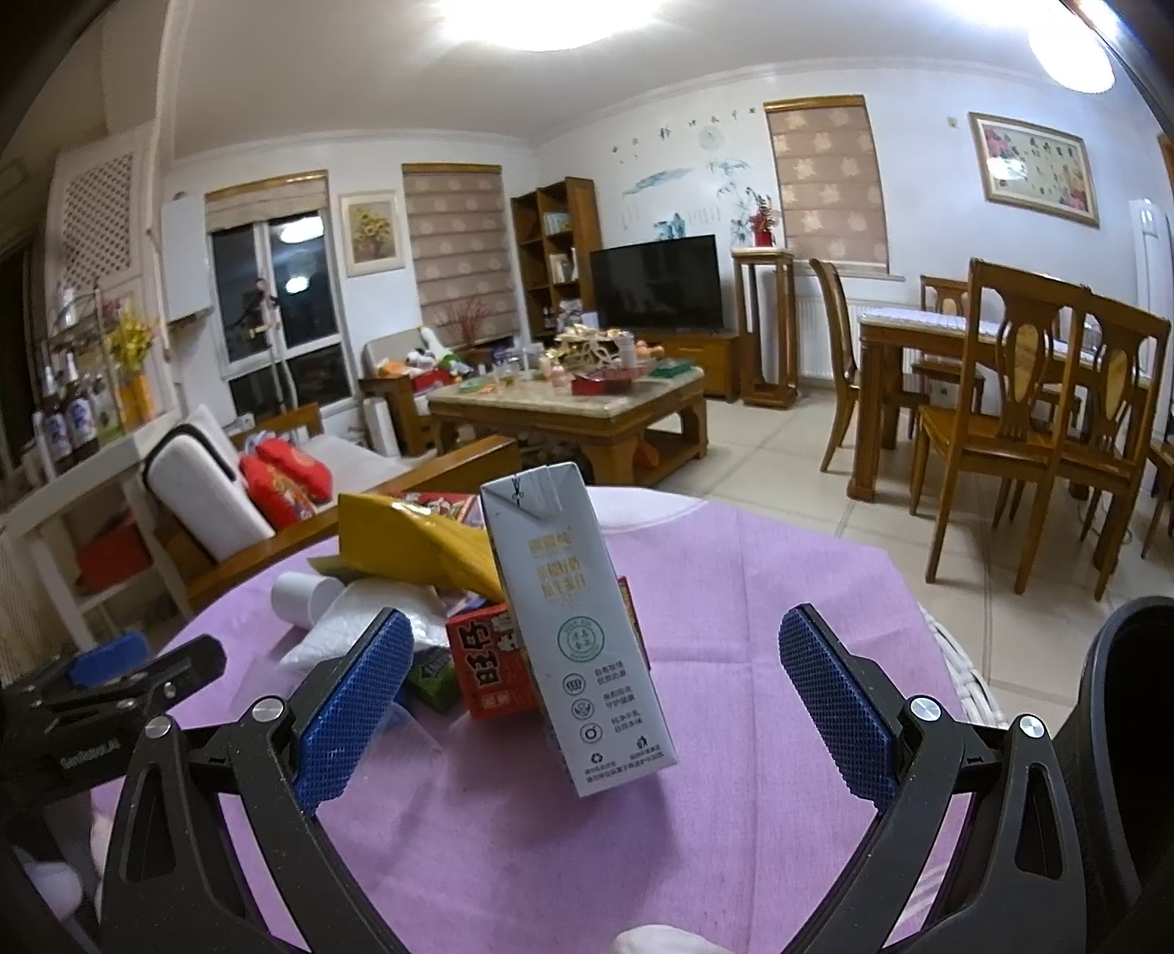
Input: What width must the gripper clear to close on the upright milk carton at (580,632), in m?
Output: 0.035 metres
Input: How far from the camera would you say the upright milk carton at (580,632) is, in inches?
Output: 5.6 inches
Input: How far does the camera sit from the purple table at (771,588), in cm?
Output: 25.4 centimetres
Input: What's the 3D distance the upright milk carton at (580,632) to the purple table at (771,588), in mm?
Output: 158 millimetres
